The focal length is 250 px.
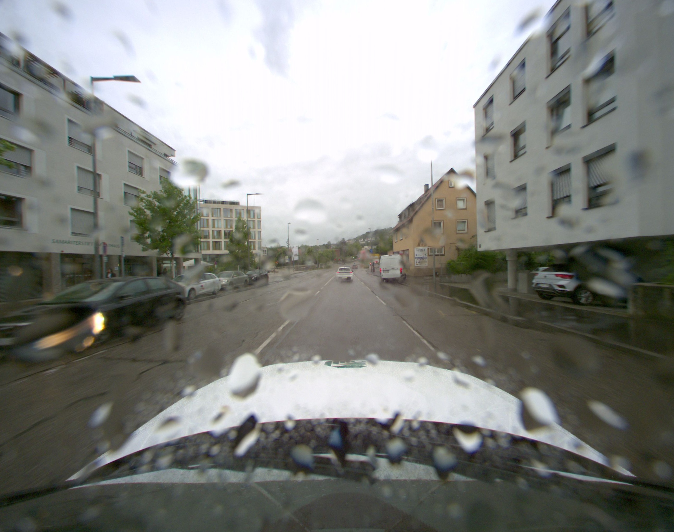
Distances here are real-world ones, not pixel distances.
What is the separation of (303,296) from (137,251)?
19.4m

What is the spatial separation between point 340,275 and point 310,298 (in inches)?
463

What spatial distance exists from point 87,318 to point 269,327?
379cm

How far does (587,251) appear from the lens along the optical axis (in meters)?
13.1

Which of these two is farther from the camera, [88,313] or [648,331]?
[648,331]

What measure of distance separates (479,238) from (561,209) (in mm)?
5590

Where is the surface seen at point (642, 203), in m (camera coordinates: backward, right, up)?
(-7.14, 8.51, 1.72)

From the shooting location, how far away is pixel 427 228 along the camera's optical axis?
30.1 meters

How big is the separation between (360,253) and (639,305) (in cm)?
5319

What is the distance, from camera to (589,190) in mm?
8683

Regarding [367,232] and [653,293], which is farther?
[367,232]

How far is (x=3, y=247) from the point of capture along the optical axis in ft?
45.0

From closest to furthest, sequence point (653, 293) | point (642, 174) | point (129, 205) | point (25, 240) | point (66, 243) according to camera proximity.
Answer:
point (653, 293)
point (642, 174)
point (25, 240)
point (66, 243)
point (129, 205)

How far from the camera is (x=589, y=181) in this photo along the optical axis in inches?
339

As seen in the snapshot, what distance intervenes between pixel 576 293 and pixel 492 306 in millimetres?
2994

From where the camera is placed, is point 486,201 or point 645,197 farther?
point 486,201

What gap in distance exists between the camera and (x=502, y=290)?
14.3 m

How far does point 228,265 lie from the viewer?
197 feet

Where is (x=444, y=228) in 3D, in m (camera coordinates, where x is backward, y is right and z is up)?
(-30.04, 12.20, 4.24)

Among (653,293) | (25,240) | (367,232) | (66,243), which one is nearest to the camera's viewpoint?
(653,293)

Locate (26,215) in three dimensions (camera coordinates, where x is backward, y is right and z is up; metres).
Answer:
(-14.78, -18.51, 2.86)

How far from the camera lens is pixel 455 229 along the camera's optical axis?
29993 millimetres

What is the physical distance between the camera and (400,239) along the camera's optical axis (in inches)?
1455
